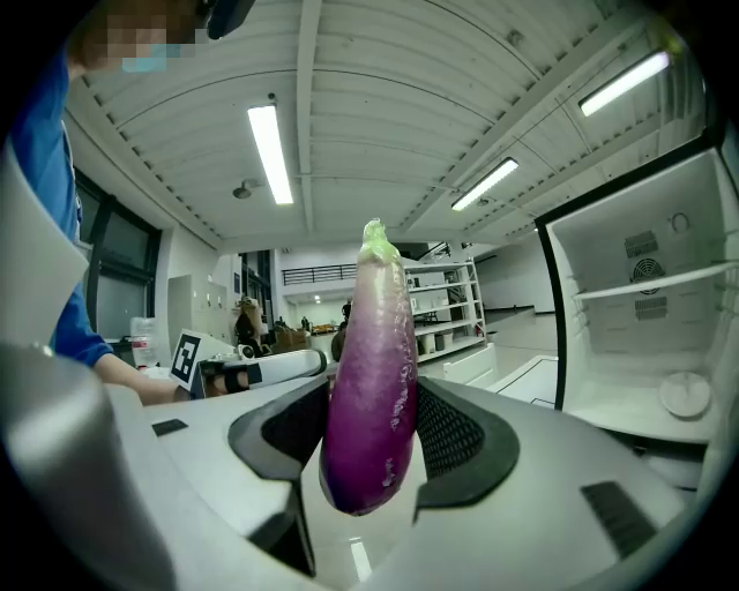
the spot at [467, 161] range from camera ... 180 cm
estimated 3D distance, the spot at [217, 300] to the spot at [266, 245] ... 142 cm
the spot at [217, 300] camera distance ... 213 cm
farther from viewpoint the spot at [465, 197] vs the spot at [266, 245] ... The spot at [266, 245]
deeper of the spot at [351, 251] and the spot at [413, 203] ... The spot at [351, 251]
the spot at [261, 227] z distance from camera ... 281 cm
the spot at [261, 227] → the spot at [465, 197] length ... 349 cm
